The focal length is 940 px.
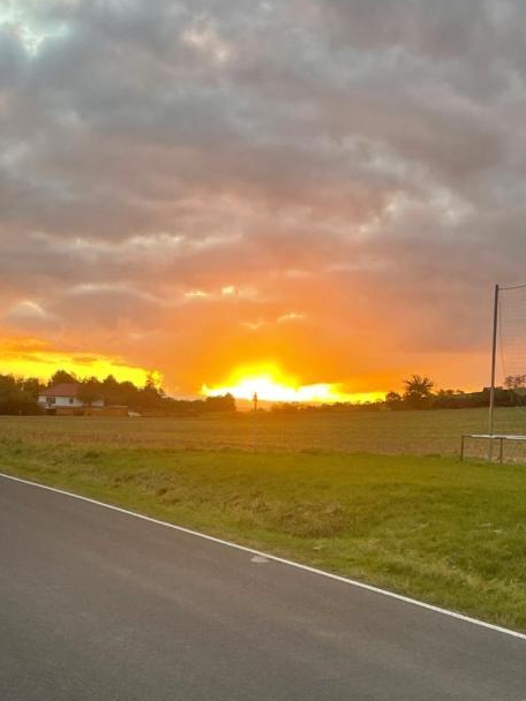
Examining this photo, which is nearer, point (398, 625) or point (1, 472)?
point (398, 625)

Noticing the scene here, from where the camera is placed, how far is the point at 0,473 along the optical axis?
28.0 m

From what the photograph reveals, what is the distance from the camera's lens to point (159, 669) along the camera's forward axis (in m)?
7.26

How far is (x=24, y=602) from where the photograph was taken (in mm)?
9636

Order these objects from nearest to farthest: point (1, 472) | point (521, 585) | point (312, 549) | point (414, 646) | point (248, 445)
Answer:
point (414, 646) < point (521, 585) < point (312, 549) < point (1, 472) < point (248, 445)

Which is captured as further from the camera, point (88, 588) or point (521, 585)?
point (521, 585)

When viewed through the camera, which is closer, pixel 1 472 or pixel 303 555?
pixel 303 555

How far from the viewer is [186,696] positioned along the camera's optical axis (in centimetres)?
653

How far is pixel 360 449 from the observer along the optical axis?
44920mm

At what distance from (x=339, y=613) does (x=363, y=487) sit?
35.3ft

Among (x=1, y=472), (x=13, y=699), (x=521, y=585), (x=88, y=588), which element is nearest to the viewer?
(x=13, y=699)

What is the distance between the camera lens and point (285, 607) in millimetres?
9938

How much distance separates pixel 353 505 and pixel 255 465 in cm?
835

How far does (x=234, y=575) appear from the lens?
11.8 metres

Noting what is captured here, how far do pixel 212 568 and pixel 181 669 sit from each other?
5.02m

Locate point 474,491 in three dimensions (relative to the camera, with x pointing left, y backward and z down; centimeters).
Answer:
(-415, -1853, 278)

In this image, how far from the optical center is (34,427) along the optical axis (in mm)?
72893

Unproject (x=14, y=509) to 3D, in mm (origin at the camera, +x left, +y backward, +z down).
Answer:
(4874, -18278, 3116)

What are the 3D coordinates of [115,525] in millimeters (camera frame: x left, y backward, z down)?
(2601, -16518, 3097)

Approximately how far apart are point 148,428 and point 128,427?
134 inches

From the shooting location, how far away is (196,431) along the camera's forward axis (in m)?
68.1

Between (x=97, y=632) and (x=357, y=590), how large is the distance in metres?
3.85

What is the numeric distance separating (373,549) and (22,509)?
731 centimetres
